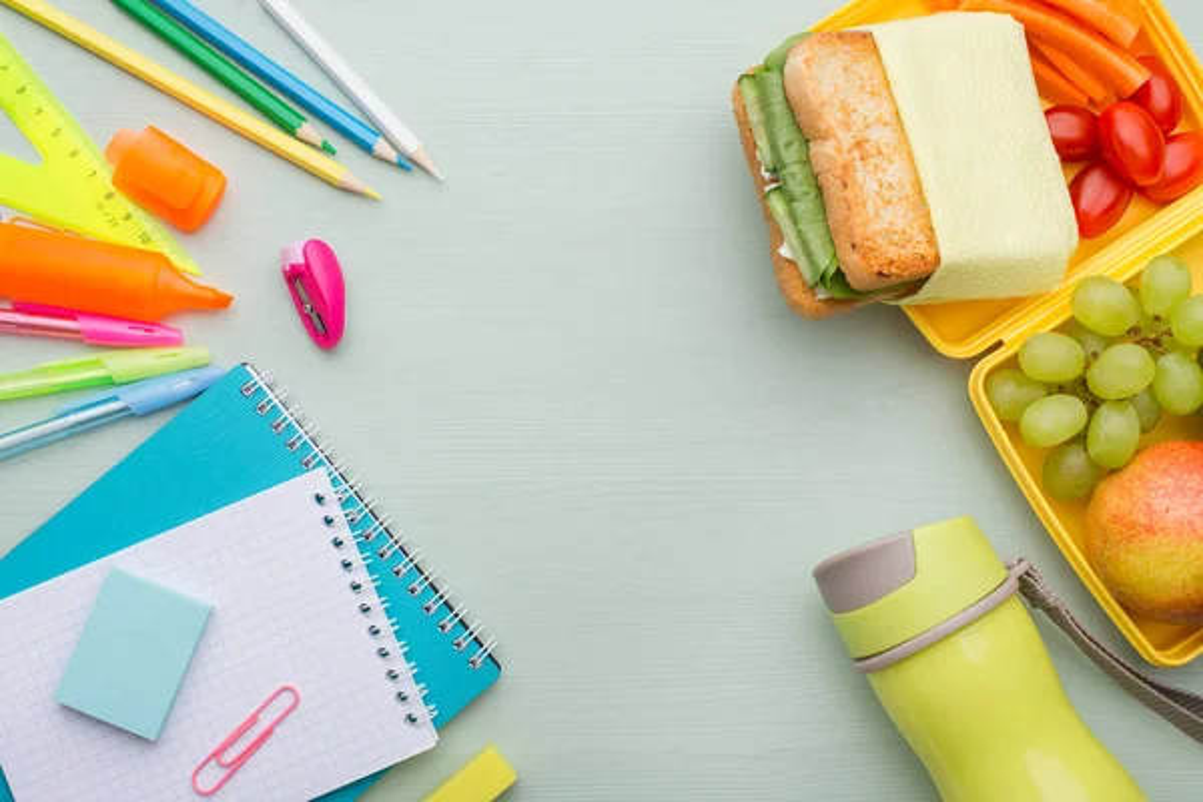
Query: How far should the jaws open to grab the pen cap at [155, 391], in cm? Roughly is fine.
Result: 1
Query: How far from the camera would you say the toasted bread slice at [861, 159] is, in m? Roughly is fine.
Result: 0.59
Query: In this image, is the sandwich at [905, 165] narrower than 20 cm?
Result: Yep.
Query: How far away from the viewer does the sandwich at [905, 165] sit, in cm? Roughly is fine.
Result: 59
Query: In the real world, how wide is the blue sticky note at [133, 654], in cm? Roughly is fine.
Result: 4
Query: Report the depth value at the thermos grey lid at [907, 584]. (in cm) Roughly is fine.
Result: 59
